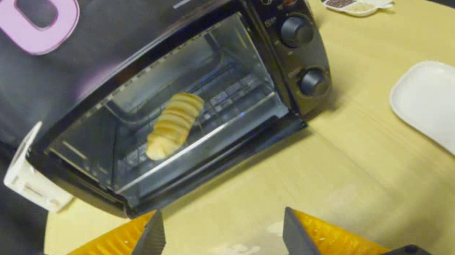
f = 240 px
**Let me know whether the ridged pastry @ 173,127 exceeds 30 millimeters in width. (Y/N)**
Y

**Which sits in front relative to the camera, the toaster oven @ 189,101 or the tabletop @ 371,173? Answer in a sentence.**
From the camera's viewpoint, the closer of the toaster oven @ 189,101 and the tabletop @ 371,173 is the tabletop.

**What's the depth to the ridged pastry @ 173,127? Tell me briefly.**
The ridged pastry @ 173,127 is at a depth of 0.257 meters.

